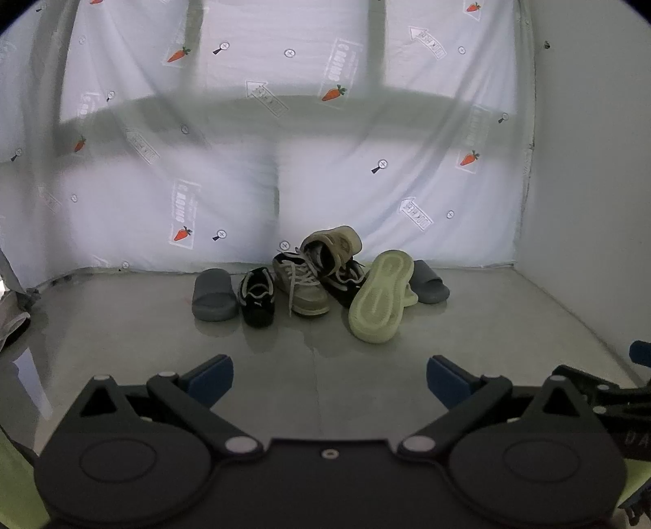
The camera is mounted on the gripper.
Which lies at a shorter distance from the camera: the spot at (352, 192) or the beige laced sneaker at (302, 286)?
beige laced sneaker at (302, 286)
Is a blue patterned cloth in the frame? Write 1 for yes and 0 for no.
0
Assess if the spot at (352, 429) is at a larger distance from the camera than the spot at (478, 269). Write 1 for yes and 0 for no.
0
